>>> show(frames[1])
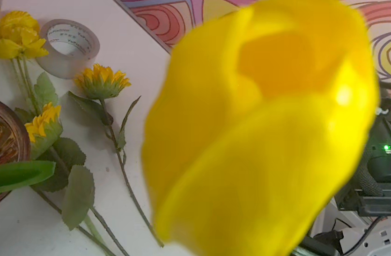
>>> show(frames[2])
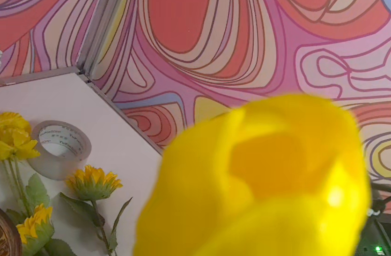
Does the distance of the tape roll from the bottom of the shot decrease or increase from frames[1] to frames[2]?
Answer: Decrease.
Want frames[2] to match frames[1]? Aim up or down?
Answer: Down.
